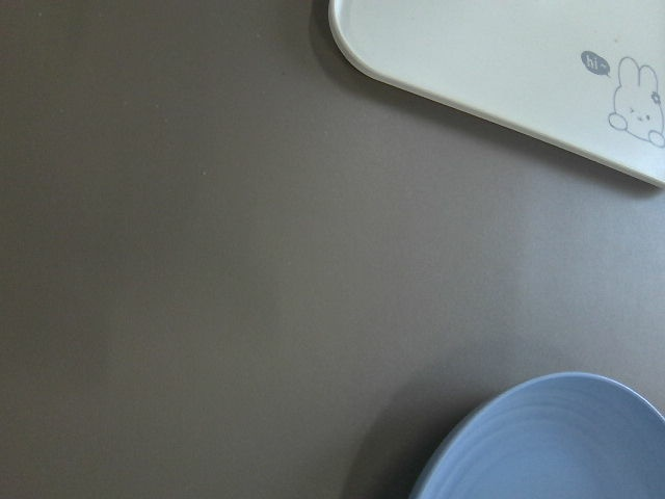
What's the extra depth of the spot at pixel [483, 266] beyond the spot at pixel [111, 64]? Reply in plain English.
The spot at pixel [483, 266] sits deeper in the scene than the spot at pixel [111, 64], by 6 cm.
What's the extra depth of the spot at pixel [490, 186] beyond the spot at pixel [338, 443]? Reply in plain English.
The spot at pixel [490, 186] sits deeper in the scene than the spot at pixel [338, 443], by 6 cm.
What's the extra depth of the spot at pixel [581, 79] beyond the spot at pixel [74, 181]? Reply in plain English.
The spot at pixel [581, 79] sits deeper in the scene than the spot at pixel [74, 181], by 13 cm.
Estimate depth: the spot at pixel [360, 210]. Reply in plain English.
The spot at pixel [360, 210] is at a depth of 26 cm.
Can you estimate how far the spot at pixel [338, 443] is from the spot at pixel [74, 181]? Reply in plain English.
The spot at pixel [74, 181] and the spot at pixel [338, 443] sit about 17 cm from each other.
How far does the spot at pixel [360, 210] sit from the spot at pixel [111, 64]? Reply in plain English.
The straight-line distance between the spot at pixel [111, 64] and the spot at pixel [360, 210] is 14 cm.
Distance of the spot at pixel [490, 186] relative to the spot at pixel [483, 266]? Reply in plain English.
In the real scene, the spot at pixel [483, 266] and the spot at pixel [490, 186] are separated by 5 cm, point to point.
